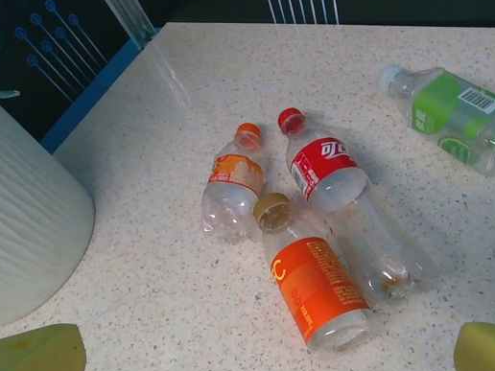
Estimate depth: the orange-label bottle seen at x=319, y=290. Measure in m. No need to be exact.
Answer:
0.29 m.
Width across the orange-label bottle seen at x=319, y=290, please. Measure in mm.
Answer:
55 mm.
